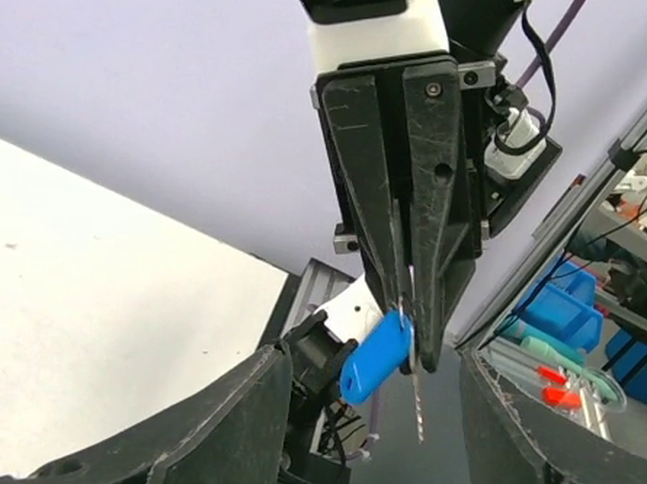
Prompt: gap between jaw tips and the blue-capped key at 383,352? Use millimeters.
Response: 70mm

